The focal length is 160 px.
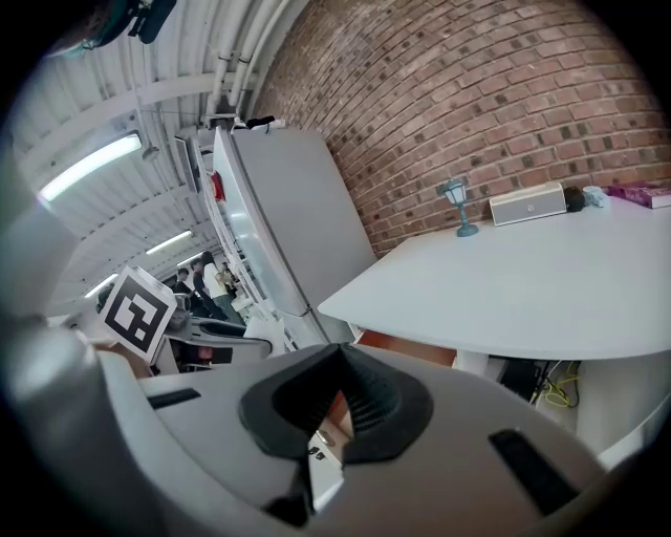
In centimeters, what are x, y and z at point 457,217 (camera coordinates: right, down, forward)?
(50.5, -20.7, 56.4)

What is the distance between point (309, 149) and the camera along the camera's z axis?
27.49 inches

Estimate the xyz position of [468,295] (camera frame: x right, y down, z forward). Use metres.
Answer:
(0.214, 0.047, 0.217)

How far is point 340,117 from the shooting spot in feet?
2.28

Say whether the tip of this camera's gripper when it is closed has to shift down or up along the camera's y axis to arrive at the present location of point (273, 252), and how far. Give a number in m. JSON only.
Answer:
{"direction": "up", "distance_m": 0.104}

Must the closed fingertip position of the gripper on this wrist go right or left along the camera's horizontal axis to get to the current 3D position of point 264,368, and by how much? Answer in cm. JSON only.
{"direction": "left", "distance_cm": 3.0}

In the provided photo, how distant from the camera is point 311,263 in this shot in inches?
25.39

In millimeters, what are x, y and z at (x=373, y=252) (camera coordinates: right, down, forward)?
(225, -90, 984)

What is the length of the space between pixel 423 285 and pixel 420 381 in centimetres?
29.5

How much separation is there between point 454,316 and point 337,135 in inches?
40.26

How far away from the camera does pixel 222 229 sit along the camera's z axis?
2.875 feet

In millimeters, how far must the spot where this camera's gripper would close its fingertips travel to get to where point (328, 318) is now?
587

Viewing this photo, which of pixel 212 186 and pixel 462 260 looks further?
pixel 212 186

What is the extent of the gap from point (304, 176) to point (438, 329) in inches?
29.46

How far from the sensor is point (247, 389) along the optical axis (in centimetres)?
5.1

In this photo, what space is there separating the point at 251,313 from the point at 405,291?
2220mm

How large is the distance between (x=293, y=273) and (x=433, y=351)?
19.99 inches

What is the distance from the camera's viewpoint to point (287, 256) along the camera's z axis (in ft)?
1.91

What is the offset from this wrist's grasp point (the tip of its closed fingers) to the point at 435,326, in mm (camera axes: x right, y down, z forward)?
(146, 33, 92)

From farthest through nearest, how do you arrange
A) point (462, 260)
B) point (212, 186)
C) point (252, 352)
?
point (212, 186) > point (462, 260) > point (252, 352)

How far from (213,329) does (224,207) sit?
0.84 m

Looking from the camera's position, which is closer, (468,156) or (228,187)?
(468,156)

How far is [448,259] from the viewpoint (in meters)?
0.36

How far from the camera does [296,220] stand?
62.0 centimetres

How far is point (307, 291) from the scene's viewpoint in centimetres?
62.0

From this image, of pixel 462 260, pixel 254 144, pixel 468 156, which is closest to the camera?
pixel 462 260

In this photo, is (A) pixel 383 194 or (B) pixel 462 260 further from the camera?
(A) pixel 383 194
